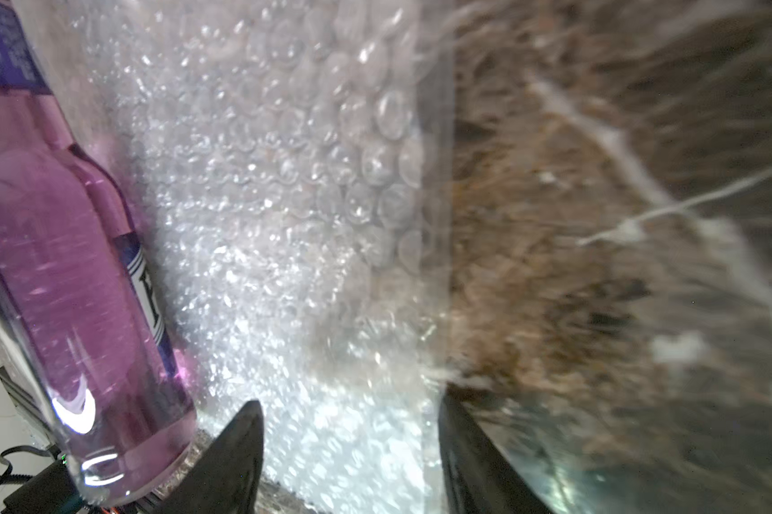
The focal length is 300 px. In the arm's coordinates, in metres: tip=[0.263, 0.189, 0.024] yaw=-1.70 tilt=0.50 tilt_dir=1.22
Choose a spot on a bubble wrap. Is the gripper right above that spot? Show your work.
Bubble wrap: at (272, 88)
Spot straight below the gripper: (373, 380)
Offset right in the picture ≈ -0.035 m
Offset up in the picture ≈ 0.089 m
Picture right, in the arm's axes = (cos(yaw), sin(yaw)) = (cos(-1.70), sin(-1.70)) = (-0.129, -0.992)
Picture up, in the arm's axes = (-sin(yaw), cos(yaw)) = (0.992, -0.129)
Move = offset right * picture right + offset up * picture up = -0.035 * (-0.129, -0.992) + 0.089 * (0.992, -0.129) = (0.093, 0.023) m
Goal = tip + move = (0.263, 0.189) + (0.093, 0.023) = (0.356, 0.212) m
Distance to move = sqrt(0.093^2 + 0.023^2) = 0.096 m
Lined up (within 0.02 m)? 0.096 >= 0.02, so no
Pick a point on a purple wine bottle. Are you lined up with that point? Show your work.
Purple wine bottle: at (35, 215)
Spot straight below the gripper: (373, 380)
Offset right in the picture ≈ -0.124 m
Offset up in the picture ≈ 0.049 m
Picture right, in the arm's axes = (cos(yaw), sin(yaw)) = (cos(-1.70), sin(-1.70)) = (-0.129, -0.992)
Picture up, in the arm's axes = (-sin(yaw), cos(yaw)) = (0.992, -0.129)
Move = offset right * picture right + offset up * picture up = -0.124 * (-0.129, -0.992) + 0.049 * (0.992, -0.129) = (0.065, 0.117) m
Goal = tip + move = (0.263, 0.189) + (0.065, 0.117) = (0.328, 0.306) m
Distance to move = sqrt(0.065^2 + 0.117^2) = 0.134 m
Lined up (within 0.02 m)? 0.134 >= 0.02, so no
